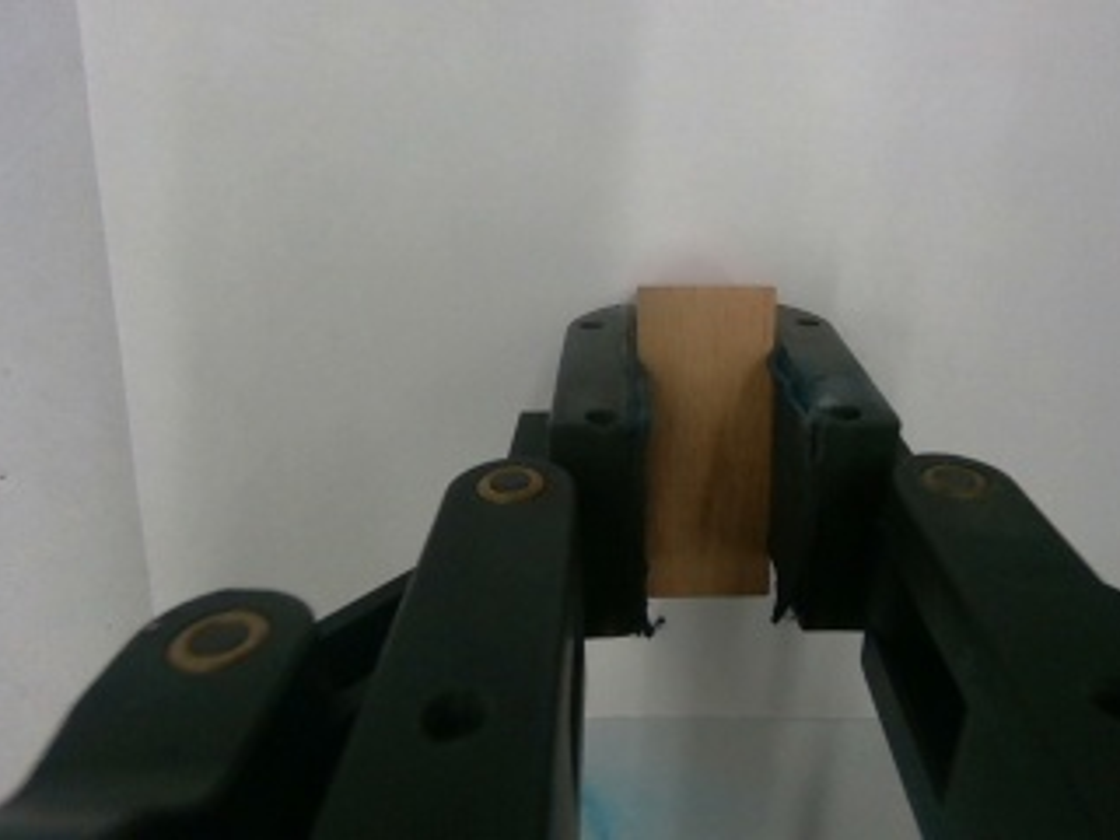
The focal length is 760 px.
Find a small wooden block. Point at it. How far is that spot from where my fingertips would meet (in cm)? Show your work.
Where the fingertips would meet: pixel (688, 387), depth ≈ 10.8 cm
Small wooden block: pixel (708, 435), depth ≈ 9.4 cm
Forward = object depth - fingertip depth = 9.4 - 10.8 = -1.4 cm
Right of the fingertips ≈ 0.2 cm
Down from the fingertips ≈ 0.7 cm
Distance = sqrt(forward^2 + right^2 + down^2) = sqrt((-1.4)^2 + 0.2^2 + 0.7^2) = 1.6 cm
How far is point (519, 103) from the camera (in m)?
0.098
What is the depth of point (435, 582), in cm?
6.3
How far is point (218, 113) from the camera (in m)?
0.098
